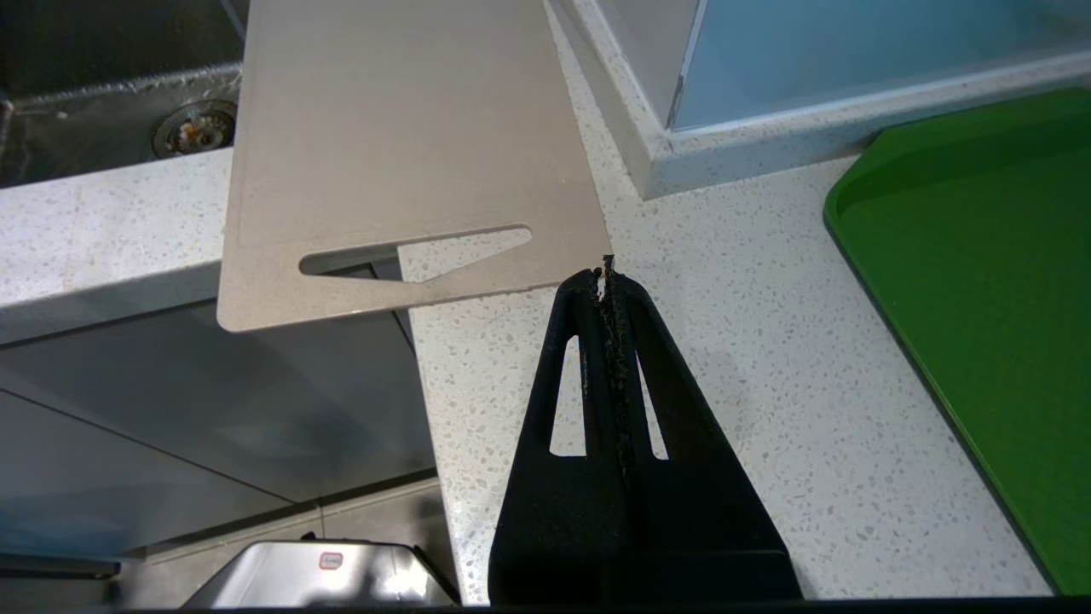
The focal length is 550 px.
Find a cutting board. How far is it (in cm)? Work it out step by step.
Pixel: (400, 136)
Edge pixels: (232, 166), (588, 166)
Apparent size = 588 − 232 = 356 px
Real size ≈ 24.7 cm
Distance from the camera = focal length × real size ÷ apparent size = 550 × 24.7 ÷ 356 = 38.2 cm
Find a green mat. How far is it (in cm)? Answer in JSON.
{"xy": [981, 282], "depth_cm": 34.3}
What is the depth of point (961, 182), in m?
0.379
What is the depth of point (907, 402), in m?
0.310
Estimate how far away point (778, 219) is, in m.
0.370
